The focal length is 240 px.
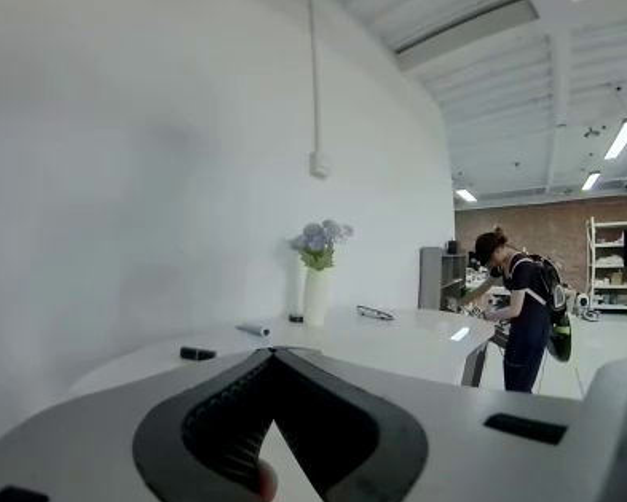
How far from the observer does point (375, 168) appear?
1259mm

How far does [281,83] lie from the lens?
0.86 meters

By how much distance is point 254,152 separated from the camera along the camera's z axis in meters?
0.77

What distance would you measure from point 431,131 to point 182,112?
81.24 inches

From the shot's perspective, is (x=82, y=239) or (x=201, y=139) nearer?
(x=82, y=239)

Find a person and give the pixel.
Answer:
[525, 308]

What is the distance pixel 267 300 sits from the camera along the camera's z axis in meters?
0.81

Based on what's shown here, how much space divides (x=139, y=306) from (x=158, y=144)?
1.490 feet

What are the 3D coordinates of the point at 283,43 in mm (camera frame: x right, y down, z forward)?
(-106, -946, 868)

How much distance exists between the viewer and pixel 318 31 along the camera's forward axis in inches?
39.75

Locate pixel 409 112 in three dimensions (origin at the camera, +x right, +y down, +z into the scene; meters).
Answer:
(0.762, -1.037, 1.645)

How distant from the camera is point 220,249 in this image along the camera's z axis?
0.69 m

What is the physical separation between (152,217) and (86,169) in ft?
0.69

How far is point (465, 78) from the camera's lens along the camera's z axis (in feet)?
5.85

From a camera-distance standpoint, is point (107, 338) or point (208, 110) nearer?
point (107, 338)

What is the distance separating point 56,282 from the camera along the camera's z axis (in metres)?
0.36

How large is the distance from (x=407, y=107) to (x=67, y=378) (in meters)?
2.29

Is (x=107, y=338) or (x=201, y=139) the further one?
(x=201, y=139)
